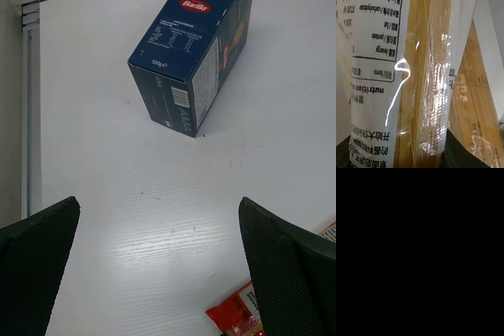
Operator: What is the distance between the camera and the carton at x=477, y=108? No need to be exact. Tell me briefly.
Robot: Measured from the camera, the carton at x=477, y=108 is 20cm away.
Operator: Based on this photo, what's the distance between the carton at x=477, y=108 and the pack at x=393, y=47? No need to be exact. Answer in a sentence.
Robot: A straight line from the carton at x=477, y=108 to the pack at x=393, y=47 would be 12cm long.
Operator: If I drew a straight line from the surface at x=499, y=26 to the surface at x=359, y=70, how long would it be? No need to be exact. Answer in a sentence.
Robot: A string stretched from the surface at x=499, y=26 to the surface at x=359, y=70 would measure 27cm.
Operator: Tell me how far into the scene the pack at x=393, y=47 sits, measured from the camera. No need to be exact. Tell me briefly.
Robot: The pack at x=393, y=47 lies at roughly 9cm from the camera.
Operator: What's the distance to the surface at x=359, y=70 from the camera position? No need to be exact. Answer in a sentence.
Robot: From the look of it, the surface at x=359, y=70 is 9cm from the camera.
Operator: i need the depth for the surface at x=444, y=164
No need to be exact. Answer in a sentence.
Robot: From the look of it, the surface at x=444, y=164 is 10cm from the camera.
